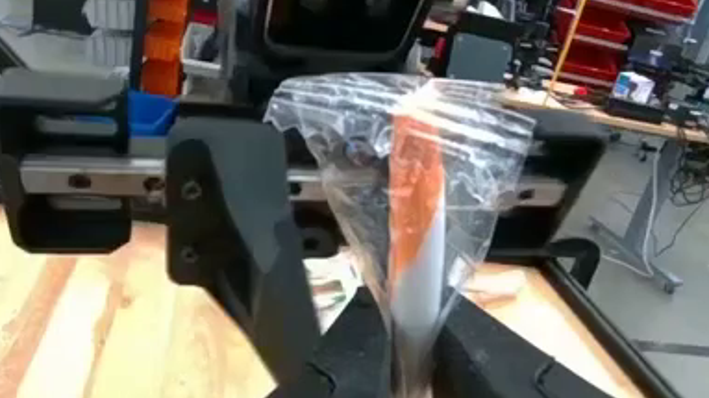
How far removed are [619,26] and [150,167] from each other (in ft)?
16.950

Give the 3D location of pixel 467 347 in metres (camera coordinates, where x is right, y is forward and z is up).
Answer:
(0.015, 0.079, -0.020)

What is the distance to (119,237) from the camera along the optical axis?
18.9cm

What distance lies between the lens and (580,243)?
30.65 inches

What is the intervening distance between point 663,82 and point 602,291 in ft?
3.503

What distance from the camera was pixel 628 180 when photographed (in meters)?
4.223

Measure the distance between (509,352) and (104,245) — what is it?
0.148 metres

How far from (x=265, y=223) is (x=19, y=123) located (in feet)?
0.225

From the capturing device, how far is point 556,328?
0.644m

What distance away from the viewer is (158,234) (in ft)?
2.087

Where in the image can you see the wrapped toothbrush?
[402,224]

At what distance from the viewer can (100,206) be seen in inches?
7.39

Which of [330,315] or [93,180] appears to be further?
[330,315]

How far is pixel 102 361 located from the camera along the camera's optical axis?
44.7cm

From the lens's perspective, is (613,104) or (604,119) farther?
(613,104)

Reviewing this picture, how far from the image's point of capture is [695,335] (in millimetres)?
2503

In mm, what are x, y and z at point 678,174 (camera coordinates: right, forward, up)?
(1566, 2903, 115)

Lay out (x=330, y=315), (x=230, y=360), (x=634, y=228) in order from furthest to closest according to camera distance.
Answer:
(x=634, y=228) > (x=330, y=315) > (x=230, y=360)
